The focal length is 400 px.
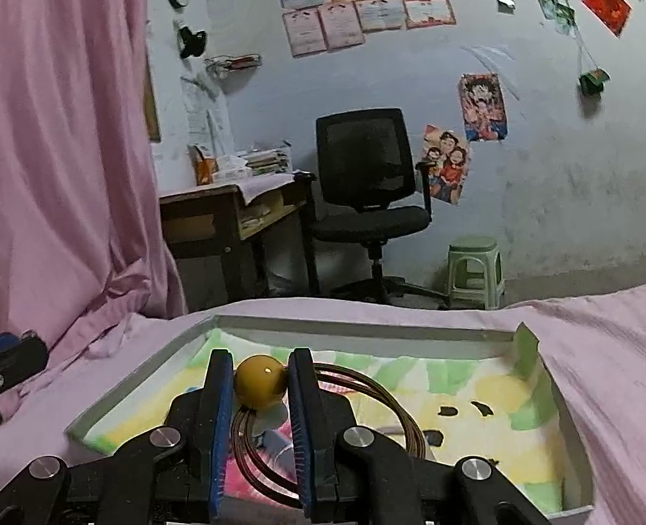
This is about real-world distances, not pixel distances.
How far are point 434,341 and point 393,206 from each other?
1584 millimetres

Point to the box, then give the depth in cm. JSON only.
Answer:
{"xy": [354, 329], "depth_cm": 40.6}

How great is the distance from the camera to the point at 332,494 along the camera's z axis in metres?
0.066

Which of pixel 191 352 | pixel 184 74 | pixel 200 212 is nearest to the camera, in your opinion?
pixel 191 352

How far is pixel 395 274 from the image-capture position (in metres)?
2.095

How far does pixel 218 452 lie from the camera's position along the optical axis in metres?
0.075

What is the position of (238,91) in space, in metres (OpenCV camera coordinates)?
(-0.433, -0.937, 1.974)

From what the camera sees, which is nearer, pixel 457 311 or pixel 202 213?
pixel 457 311

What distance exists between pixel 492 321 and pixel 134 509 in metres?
0.520

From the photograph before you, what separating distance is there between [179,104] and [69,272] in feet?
3.400

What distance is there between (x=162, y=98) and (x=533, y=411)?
1.529m

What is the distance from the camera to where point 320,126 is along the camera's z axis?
1829 millimetres

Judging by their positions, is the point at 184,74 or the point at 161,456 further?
the point at 184,74

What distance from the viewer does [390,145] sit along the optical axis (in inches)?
69.73

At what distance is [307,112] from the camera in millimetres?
1961

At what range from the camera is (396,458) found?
7.2cm

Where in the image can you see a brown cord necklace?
[386,405]

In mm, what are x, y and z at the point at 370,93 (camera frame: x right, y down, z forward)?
(268, -865, 1900)

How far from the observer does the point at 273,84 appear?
1945 millimetres
